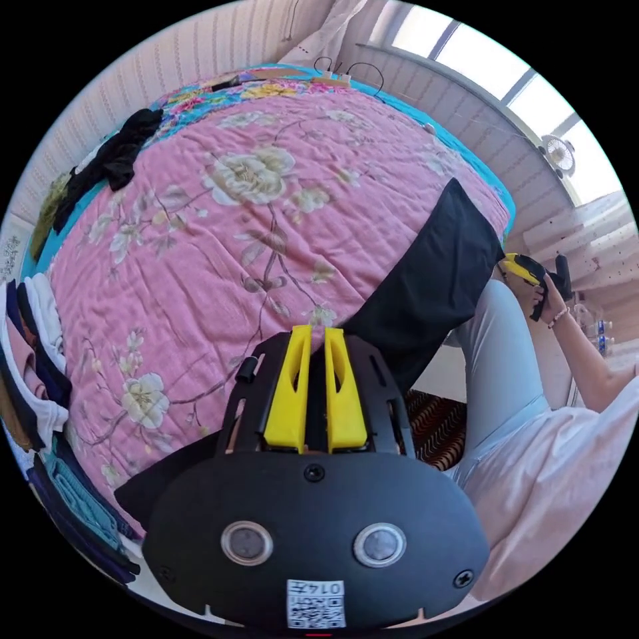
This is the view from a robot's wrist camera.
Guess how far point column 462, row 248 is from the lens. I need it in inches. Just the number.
10.3
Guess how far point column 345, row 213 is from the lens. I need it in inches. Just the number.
9.5
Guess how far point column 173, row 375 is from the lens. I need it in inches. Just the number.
7.0
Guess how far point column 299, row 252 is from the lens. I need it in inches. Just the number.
8.9
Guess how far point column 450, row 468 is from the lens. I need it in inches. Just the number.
9.2
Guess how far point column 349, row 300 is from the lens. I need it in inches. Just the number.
8.9
